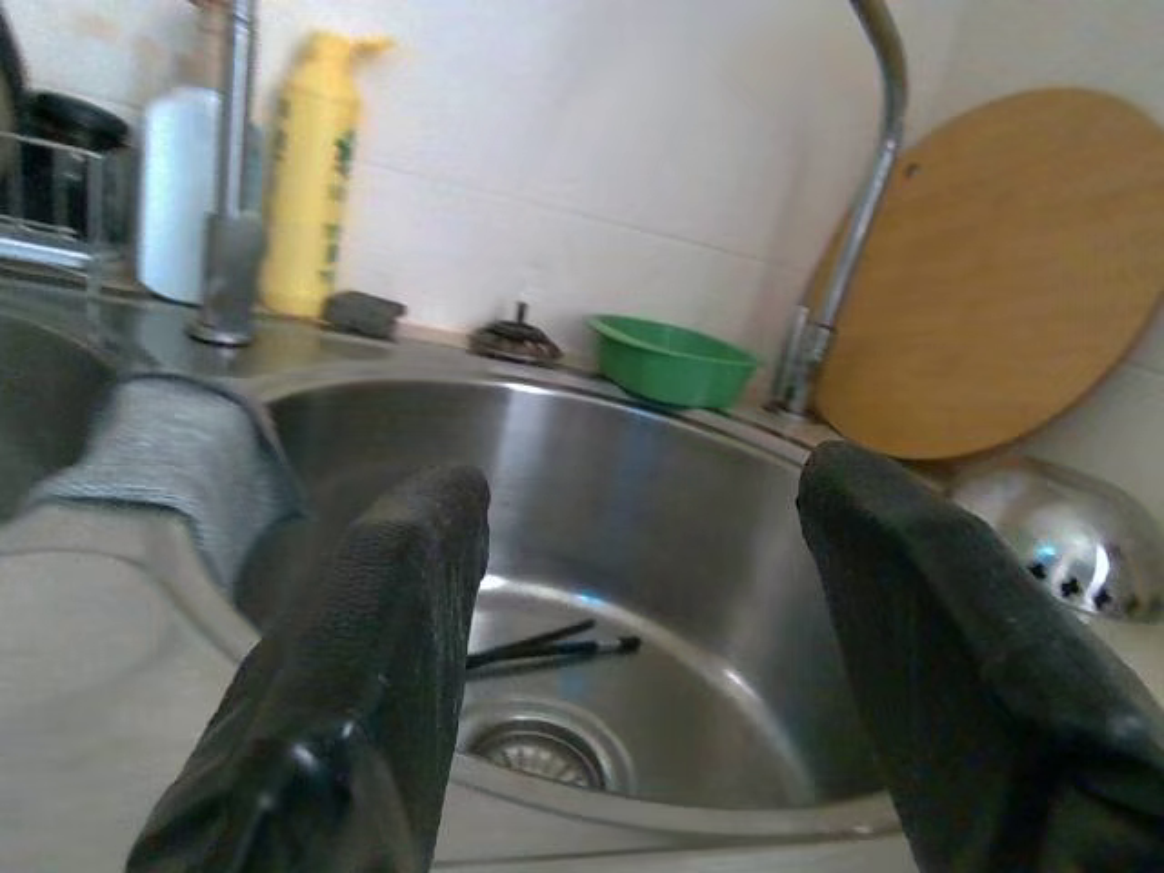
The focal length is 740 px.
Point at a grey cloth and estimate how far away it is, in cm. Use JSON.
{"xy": [179, 444], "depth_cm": 29.2}
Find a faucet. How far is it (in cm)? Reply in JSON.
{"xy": [813, 322], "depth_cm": 58.2}
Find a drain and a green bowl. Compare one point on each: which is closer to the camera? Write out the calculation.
Drain: pixel (531, 746), depth: about 45.4 cm
Green bowl: pixel (673, 364), depth: about 52.4 cm
Compare the depths: 45.4 < 52.4
Answer: drain
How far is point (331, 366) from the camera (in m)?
0.455
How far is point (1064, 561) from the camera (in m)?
0.366
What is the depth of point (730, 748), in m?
0.460
